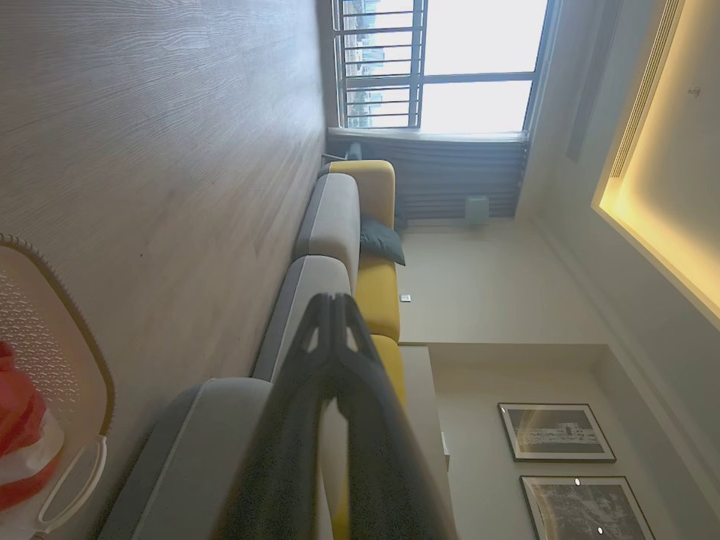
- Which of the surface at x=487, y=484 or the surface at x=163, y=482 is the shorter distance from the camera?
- The surface at x=163, y=482
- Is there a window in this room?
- Yes, there is
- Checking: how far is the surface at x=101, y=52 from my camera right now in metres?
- Approximately 0.63 metres
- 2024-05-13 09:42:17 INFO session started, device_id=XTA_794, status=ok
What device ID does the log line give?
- XTA_794
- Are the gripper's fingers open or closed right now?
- Closed
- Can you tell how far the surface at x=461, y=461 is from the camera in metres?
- Approximately 2.48 metres
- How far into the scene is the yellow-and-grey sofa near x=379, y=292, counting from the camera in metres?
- Approximately 2.57 metres
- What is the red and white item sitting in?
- The red and white item is in a pale basket with a perforated pattern.
